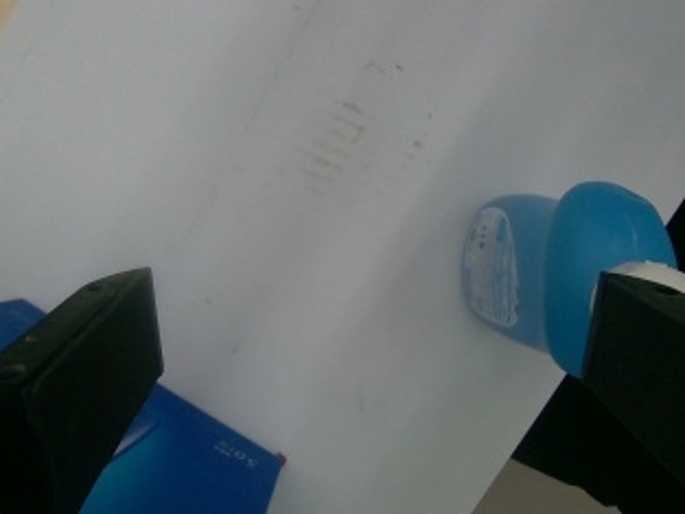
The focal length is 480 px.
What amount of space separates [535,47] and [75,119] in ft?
1.13

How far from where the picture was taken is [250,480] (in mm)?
311

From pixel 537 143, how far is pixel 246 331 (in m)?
0.25

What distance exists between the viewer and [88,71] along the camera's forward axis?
1.148ft

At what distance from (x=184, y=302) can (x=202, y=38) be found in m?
0.20

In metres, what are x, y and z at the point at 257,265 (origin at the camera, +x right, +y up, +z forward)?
(-0.064, -0.007, 0.354)

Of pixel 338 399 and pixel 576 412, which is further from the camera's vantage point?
pixel 576 412

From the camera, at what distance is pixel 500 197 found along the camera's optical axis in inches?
12.65

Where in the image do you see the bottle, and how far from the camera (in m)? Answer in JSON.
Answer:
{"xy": [548, 274], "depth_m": 0.199}

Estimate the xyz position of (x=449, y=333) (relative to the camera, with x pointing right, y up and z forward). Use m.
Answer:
(0.078, -0.056, 0.353)

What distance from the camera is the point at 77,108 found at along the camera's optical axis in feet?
1.15

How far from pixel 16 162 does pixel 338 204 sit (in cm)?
25.2

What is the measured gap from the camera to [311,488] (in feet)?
1.19

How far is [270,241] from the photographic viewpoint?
0.35 metres

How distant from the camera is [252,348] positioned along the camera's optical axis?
0.36 m

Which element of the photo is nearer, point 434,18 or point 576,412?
point 434,18

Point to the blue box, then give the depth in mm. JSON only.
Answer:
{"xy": [154, 462], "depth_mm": 275}

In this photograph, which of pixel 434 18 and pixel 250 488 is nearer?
pixel 250 488

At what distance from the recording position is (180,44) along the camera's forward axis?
34.7 cm
